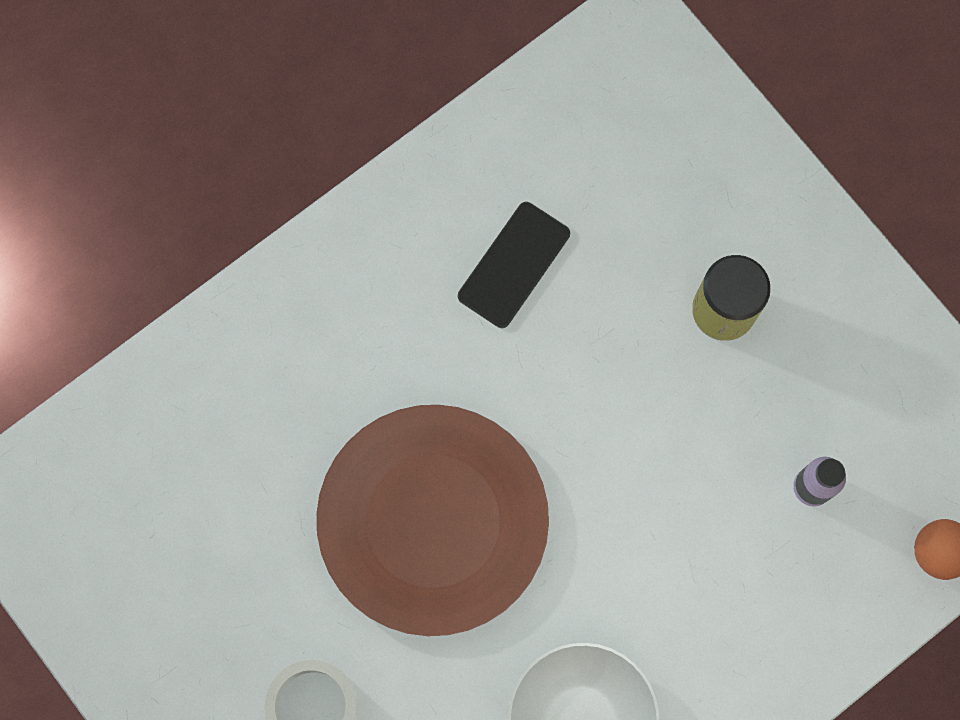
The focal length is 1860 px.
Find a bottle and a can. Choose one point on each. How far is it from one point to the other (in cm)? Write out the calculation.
Bottle: at (819, 481), depth ~ 199.2 cm
Can: at (731, 297), depth ~ 202.5 cm
Gap across the image ~ 21.8 cm
Depth gap = 202.5 - 199.2 = 3.3 cm
Distance = sqrt(gap across the image**2 + depth gap**2) = sqrt(21.8**2 + 3.3**2) = 22.0 cm
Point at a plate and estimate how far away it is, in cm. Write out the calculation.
Location: (432, 520)
Edges: (316, 520), (548, 520)
Size in pixels = 548 - 316 = 232 px
Actual size ~ 25.8 cm
Distance = focal length * actual size / size in pixels = 1860 * 25.8 / 232 = 206.8 cm
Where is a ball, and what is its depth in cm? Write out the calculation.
Location: (939, 549)
Edges: (937, 520), (937, 577)
Size in pixels = 577 - 520 = 57 px
Actual size ~ 6.2 cm
Distance = focal length * actual size / size in pixels = 1860 * 6.2 / 57 = 202.3 cm
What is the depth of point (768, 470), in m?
2.096
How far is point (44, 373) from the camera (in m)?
2.990
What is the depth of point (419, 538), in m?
2.074
